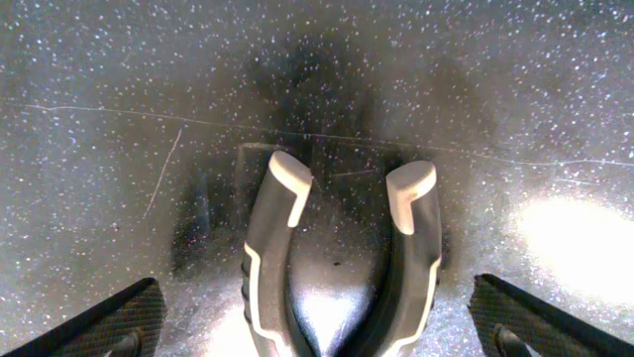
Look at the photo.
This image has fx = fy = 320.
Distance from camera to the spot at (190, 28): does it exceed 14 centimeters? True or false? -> false
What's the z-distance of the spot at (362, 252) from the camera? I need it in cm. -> 10.3 centimeters
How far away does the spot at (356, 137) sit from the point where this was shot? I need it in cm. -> 9.1 centimeters
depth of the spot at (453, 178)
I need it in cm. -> 9.6 centimeters
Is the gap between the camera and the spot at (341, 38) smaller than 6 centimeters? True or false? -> false
